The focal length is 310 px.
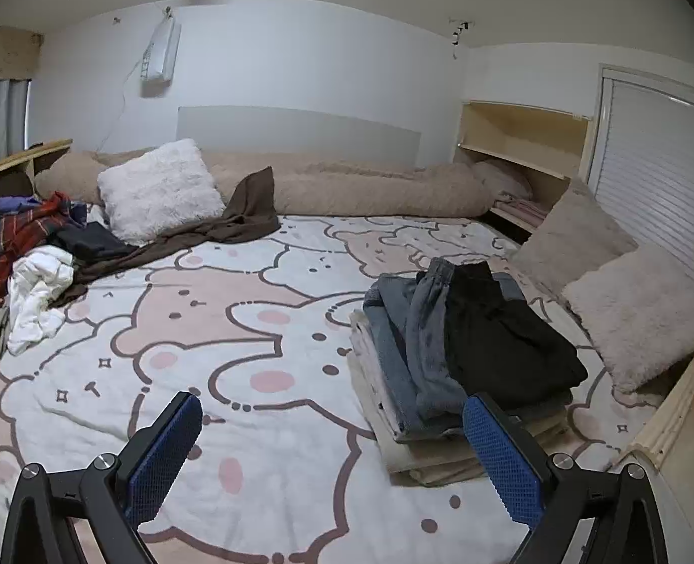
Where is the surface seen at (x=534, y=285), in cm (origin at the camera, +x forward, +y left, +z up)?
(86.1, -60.1, -0.2)

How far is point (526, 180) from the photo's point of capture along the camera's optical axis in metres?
1.379

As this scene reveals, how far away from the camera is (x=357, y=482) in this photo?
288 mm

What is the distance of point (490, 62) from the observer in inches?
45.40

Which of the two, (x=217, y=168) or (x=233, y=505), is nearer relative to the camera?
(x=233, y=505)

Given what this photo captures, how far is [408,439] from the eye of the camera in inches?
11.51

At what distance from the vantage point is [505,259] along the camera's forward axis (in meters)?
1.014

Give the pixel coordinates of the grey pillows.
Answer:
(633, 307)

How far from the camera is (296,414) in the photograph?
1.212 ft

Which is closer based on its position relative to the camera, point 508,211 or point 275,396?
point 275,396

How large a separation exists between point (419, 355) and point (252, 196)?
0.873m

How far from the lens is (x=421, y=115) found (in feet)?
4.632

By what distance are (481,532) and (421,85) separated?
5.599 ft

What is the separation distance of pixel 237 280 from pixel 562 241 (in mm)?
1005

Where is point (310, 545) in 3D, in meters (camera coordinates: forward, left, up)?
(0.211, 0.032, -0.247)

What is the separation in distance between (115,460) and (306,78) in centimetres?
148.8

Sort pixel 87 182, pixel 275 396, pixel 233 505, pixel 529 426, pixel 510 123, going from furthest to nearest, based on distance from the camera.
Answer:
pixel 510 123
pixel 87 182
pixel 275 396
pixel 529 426
pixel 233 505

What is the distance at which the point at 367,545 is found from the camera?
0.215 meters
